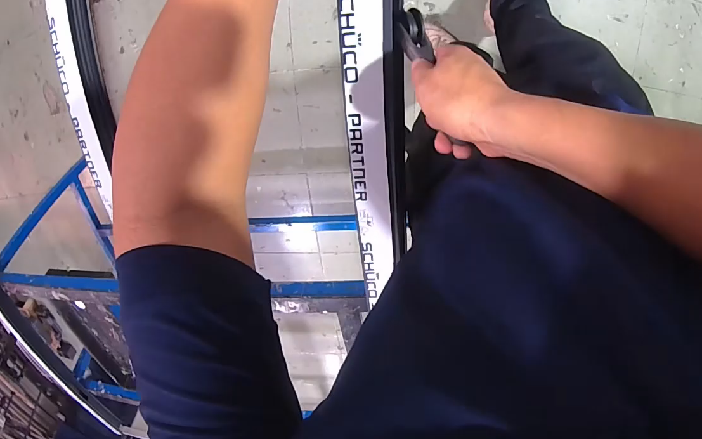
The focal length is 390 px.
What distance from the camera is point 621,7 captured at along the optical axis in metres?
0.959

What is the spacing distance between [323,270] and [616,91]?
1.565m

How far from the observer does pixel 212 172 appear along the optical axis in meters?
0.221

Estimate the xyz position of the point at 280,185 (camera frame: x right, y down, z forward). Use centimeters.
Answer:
(-28.7, -13.5, 155.5)

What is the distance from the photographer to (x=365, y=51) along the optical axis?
1.236 feet

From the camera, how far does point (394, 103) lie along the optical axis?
1.382ft

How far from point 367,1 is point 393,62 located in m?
0.074

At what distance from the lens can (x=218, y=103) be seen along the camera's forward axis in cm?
20.4

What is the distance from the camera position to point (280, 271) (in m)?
1.840

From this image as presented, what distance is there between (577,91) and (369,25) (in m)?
0.281

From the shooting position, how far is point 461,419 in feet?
0.512

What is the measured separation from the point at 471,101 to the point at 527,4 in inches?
30.89

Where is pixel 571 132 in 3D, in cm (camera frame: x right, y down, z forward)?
(14.1, -5.8, 22.1)

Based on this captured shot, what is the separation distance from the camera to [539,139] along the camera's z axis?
0.783 feet

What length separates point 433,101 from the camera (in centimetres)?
29.4

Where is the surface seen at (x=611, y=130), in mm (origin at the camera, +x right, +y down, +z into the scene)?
(162, -59, 202)
